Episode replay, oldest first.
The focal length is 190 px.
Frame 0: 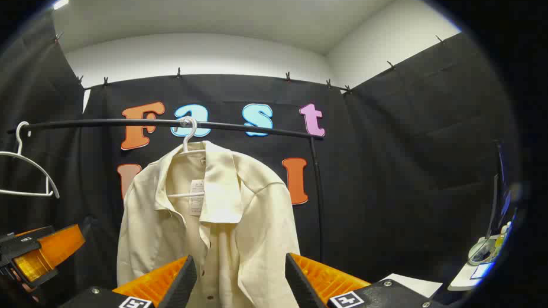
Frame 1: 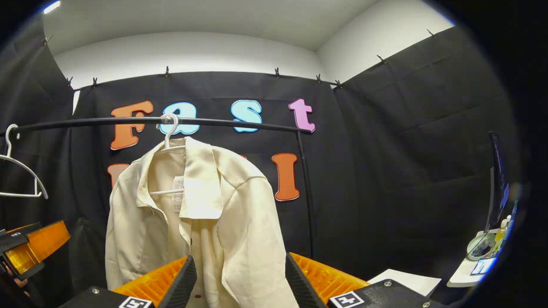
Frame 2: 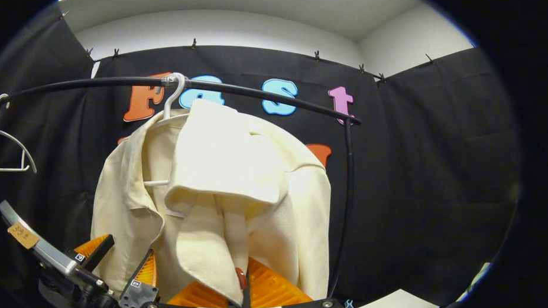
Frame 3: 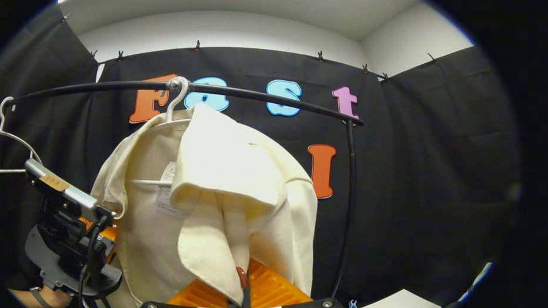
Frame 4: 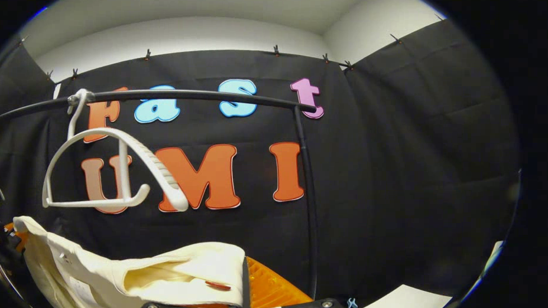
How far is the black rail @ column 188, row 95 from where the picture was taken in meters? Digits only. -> 0.273
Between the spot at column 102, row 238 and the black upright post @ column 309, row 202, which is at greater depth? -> spot at column 102, row 238
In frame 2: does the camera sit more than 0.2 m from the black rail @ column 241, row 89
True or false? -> True.
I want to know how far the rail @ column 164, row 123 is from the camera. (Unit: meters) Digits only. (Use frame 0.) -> 0.389
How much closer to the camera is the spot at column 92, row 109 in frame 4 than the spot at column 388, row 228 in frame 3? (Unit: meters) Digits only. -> 0.327
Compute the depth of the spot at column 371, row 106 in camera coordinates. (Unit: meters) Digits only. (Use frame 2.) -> 1.153
